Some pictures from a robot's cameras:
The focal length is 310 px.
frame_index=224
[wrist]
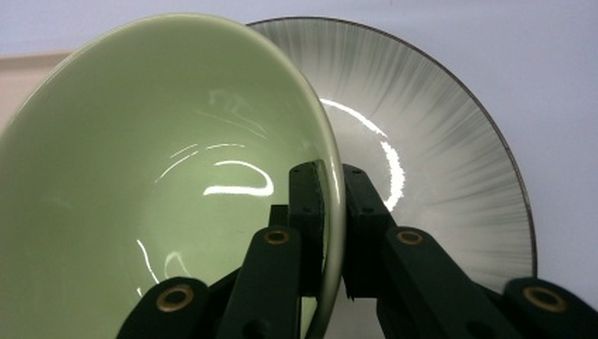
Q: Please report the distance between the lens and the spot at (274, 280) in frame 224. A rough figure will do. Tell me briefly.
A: I'd say 6 cm.
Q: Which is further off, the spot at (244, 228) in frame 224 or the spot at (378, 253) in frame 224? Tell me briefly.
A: The spot at (244, 228) in frame 224 is deeper.
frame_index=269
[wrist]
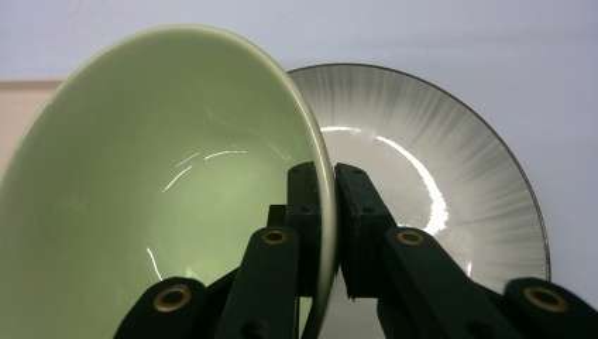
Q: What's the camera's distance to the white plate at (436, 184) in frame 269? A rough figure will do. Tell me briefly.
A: That's 16 cm.
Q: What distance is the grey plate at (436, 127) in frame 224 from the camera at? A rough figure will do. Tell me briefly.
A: Estimated at 12 cm.
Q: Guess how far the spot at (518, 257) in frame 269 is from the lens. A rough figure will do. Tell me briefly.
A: Roughly 12 cm from the viewpoint.
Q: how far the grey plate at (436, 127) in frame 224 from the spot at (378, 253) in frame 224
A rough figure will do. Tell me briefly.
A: roughly 7 cm
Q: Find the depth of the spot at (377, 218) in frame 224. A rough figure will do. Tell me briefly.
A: 7 cm from the camera.
